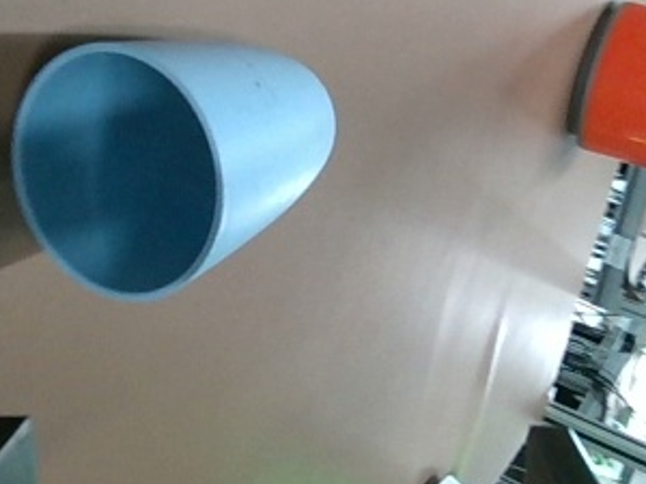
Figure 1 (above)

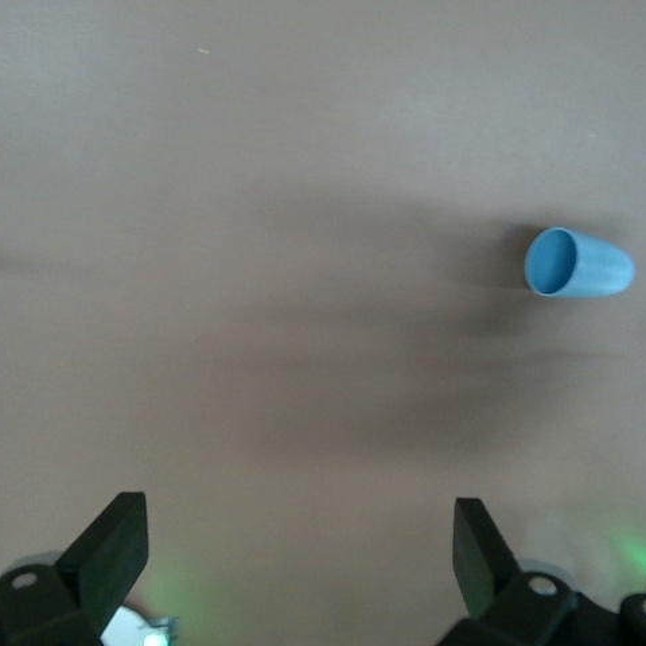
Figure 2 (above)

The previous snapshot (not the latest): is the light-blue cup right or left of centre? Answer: left
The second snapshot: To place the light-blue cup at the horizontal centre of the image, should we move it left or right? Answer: left
